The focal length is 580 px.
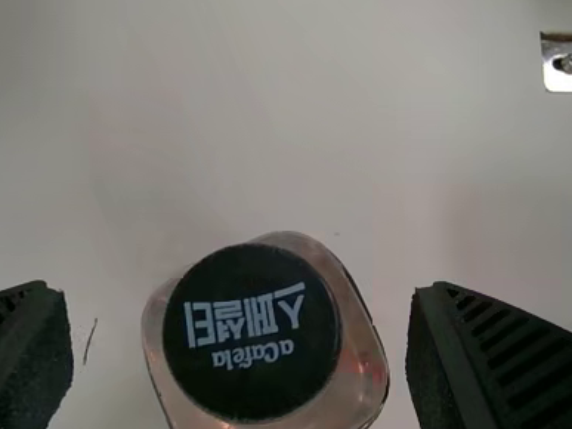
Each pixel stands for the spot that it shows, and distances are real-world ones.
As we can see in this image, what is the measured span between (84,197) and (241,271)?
0.206 metres

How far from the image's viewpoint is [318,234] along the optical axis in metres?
0.299

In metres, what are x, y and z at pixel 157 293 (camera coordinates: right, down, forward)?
(-0.065, 0.040, 0.288)

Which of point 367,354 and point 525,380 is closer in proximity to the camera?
point 525,380

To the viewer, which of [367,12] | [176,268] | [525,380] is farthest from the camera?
[367,12]

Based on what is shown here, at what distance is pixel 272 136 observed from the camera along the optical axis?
0.316 m

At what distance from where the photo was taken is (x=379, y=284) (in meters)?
0.291

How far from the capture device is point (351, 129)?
12.52 inches

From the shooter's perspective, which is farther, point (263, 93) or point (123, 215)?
point (263, 93)

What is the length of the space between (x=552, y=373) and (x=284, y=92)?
10.16 inches

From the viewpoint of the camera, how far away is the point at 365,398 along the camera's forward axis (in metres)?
0.154

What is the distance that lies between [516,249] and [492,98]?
8.7cm

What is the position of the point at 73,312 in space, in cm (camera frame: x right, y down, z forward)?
(-10.7, 5.0, 28.6)

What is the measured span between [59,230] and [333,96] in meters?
0.164

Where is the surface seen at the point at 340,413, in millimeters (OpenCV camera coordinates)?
(14, 52, 148)

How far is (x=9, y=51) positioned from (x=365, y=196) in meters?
0.220

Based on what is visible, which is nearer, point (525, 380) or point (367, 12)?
point (525, 380)

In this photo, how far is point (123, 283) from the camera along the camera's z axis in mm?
291

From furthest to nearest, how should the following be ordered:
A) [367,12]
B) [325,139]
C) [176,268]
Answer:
1. [367,12]
2. [325,139]
3. [176,268]

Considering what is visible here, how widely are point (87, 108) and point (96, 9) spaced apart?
65 mm

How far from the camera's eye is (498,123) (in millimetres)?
319

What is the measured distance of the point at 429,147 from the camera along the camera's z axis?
31.5 centimetres

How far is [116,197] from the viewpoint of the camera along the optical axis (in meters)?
0.306
